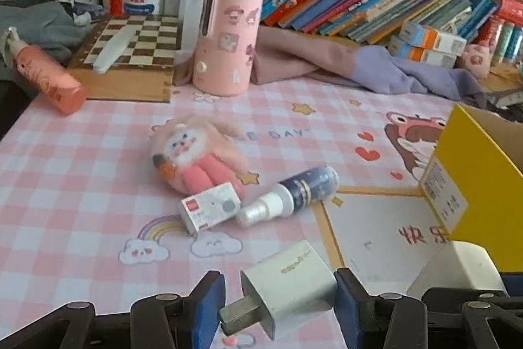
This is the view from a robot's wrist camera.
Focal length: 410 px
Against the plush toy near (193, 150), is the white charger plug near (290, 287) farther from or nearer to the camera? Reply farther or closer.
closer
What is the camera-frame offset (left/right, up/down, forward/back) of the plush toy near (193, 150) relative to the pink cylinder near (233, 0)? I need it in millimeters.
19 left, 202 down and 112 back
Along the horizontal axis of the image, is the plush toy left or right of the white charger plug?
left
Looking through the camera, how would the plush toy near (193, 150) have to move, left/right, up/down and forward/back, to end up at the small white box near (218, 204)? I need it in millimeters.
26 right, 48 down and 19 back
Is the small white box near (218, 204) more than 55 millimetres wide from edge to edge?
no
